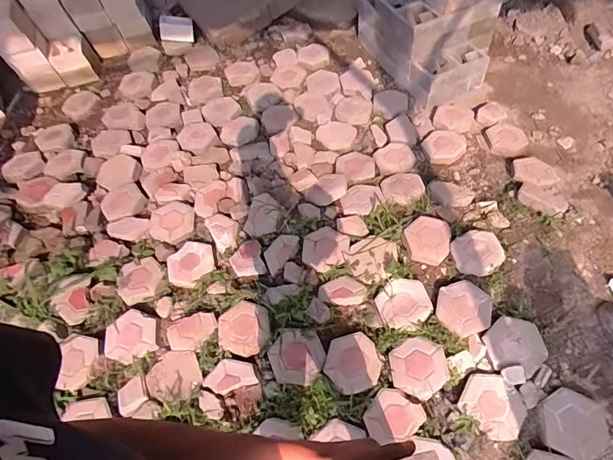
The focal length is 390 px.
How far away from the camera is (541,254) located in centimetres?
152.1

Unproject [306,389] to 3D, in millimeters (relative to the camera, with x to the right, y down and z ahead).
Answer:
(4, 570, 1421)

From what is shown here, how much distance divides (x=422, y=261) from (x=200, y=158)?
3.980 ft

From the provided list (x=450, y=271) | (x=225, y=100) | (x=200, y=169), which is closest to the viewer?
(x=450, y=271)

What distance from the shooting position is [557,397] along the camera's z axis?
1241mm

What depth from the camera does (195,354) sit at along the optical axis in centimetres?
153.6

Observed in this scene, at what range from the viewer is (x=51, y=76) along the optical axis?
7.586 feet

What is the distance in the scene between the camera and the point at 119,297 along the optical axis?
5.532 ft

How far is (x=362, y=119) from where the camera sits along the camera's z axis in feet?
7.049

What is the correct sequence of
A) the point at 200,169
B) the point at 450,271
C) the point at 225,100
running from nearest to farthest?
the point at 450,271 < the point at 200,169 < the point at 225,100

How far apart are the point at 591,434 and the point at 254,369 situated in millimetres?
1137

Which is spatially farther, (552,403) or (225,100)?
(225,100)

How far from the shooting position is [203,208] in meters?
1.864

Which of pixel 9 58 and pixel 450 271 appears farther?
pixel 9 58

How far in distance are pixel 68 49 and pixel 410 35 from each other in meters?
1.837

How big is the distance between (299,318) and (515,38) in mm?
2192

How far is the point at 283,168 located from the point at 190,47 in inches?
42.21

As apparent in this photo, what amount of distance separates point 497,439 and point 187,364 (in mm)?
1114

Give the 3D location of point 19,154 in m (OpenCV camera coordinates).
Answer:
(-1.449, -0.382, 2.151)

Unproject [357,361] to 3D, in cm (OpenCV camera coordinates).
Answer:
(18.6, 47.4, 141.7)

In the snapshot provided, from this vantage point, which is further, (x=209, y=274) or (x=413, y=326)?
(x=209, y=274)

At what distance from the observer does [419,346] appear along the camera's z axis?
1.403 metres

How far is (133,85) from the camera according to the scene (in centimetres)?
235.0
